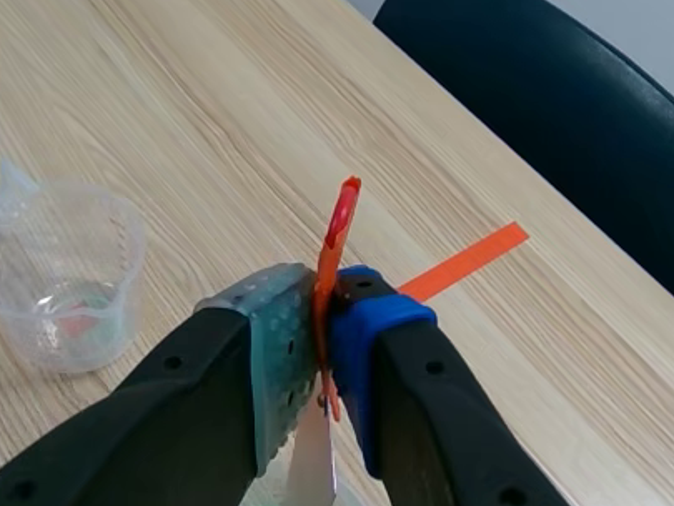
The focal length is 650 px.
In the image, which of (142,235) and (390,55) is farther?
(390,55)

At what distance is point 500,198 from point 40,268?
1.157 feet

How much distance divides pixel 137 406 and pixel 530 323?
427mm

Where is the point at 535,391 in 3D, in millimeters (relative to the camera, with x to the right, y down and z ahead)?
(136, 96, 437)

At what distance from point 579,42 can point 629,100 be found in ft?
0.25

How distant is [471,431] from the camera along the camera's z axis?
0.242ft

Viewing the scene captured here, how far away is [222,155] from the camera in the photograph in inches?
20.88

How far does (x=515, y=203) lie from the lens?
1.784 ft

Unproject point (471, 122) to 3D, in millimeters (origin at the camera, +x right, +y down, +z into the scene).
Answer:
(125, -121, 600)

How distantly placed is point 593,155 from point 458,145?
12.1cm

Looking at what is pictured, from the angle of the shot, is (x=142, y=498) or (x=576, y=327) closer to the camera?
(x=142, y=498)

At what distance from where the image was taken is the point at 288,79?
0.60 meters

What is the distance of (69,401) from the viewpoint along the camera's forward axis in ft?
1.29

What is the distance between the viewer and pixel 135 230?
0.38 metres

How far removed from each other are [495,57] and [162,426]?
0.60m

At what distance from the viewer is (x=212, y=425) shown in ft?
0.30

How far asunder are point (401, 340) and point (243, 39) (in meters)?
0.58

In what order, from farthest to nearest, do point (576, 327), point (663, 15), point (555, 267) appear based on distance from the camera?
point (663, 15)
point (555, 267)
point (576, 327)

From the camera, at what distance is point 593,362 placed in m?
0.46

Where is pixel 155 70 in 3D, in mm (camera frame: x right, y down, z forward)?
(-156, -158, 581)

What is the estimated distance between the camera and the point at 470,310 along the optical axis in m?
0.47

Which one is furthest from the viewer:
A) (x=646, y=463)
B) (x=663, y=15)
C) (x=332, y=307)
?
(x=663, y=15)

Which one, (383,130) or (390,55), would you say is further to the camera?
(390,55)
